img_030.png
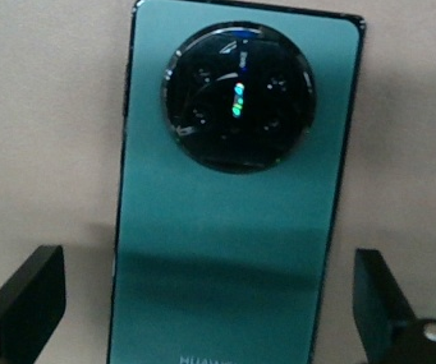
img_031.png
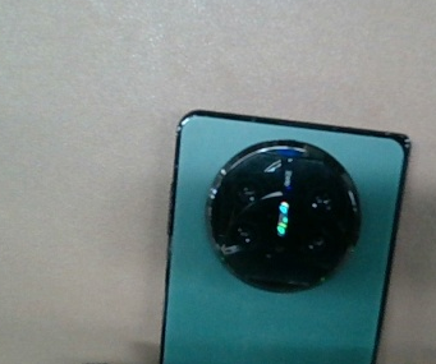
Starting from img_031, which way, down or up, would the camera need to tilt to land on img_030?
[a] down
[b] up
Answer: a
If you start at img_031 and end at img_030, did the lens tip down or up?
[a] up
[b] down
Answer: b
